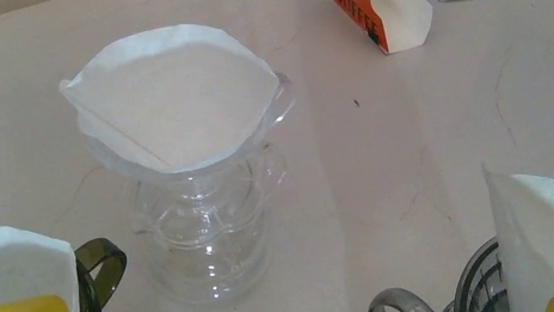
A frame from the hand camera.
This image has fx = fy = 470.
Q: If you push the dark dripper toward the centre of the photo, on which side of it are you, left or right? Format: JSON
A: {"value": "left"}
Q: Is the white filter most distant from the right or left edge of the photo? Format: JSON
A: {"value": "right"}
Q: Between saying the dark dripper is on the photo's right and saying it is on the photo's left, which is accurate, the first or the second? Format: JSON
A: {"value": "the second"}
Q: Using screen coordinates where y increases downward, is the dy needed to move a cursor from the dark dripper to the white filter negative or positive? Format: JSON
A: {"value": "negative"}
